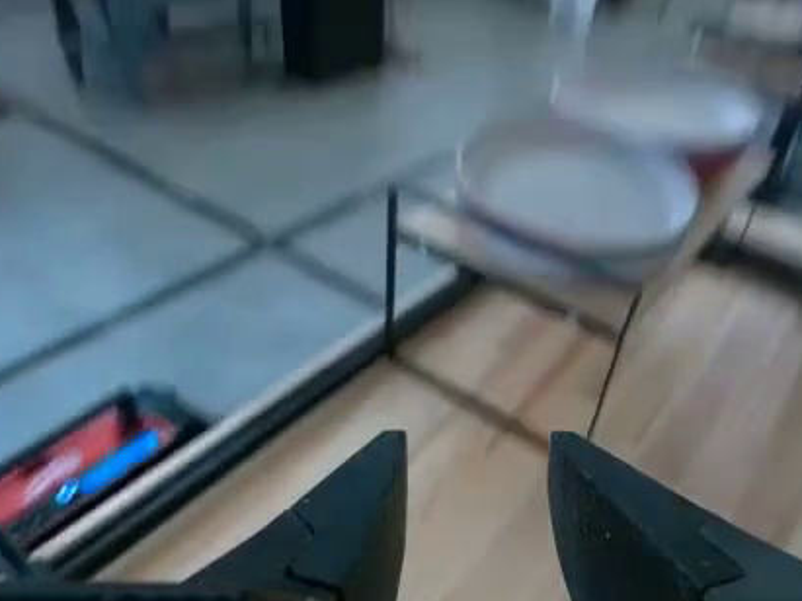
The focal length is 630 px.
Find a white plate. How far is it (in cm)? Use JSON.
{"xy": [590, 200], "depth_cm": 50.0}
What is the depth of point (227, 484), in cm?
47.4
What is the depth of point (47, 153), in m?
2.873
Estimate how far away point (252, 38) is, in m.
4.014
